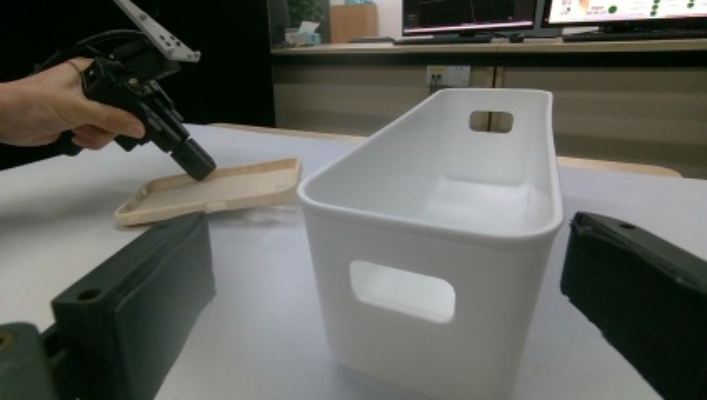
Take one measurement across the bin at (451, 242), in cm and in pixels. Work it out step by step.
Physical size ≈ 8.8 cm
Edge pixels: (309, 244), (552, 244)
Size in the image = 552 - 309 = 243 px
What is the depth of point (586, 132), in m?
1.35
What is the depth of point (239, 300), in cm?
23.0
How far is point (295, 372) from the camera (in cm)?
18.0
